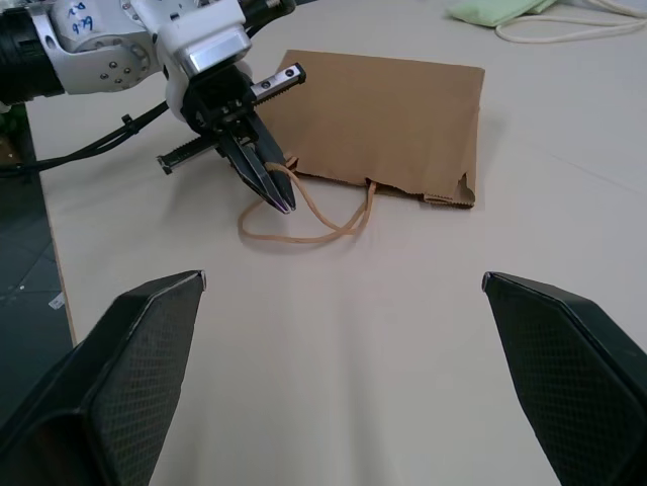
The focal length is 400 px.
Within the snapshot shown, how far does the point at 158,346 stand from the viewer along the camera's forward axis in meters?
0.073

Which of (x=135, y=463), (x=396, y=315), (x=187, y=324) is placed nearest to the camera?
(x=135, y=463)

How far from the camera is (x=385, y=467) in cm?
17.1

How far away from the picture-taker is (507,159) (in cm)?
31.2

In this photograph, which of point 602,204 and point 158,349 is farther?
point 602,204

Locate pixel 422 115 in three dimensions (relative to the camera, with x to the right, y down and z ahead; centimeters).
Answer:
(8.2, -10.1, 31.6)

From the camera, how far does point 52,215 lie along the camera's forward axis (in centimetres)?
32.3

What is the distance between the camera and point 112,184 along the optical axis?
34.1 cm

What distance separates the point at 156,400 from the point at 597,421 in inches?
2.90

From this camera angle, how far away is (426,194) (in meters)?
0.282

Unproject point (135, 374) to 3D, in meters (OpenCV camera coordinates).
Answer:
(-0.030, 0.022, 0.065)

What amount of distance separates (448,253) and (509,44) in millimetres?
359

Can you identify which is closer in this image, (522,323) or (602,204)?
(522,323)

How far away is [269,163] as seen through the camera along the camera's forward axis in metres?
0.259

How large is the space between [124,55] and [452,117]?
238 mm

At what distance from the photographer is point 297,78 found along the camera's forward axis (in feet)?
0.868

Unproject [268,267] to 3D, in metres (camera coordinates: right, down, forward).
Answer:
(-0.032, 0.016, 0.260)

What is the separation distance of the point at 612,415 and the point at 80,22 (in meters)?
0.309

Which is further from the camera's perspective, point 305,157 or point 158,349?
point 305,157

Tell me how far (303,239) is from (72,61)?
185 millimetres

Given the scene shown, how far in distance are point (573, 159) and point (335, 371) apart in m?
0.249

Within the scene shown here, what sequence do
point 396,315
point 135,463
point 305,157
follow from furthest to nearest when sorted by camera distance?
1. point 305,157
2. point 396,315
3. point 135,463

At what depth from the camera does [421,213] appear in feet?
0.915
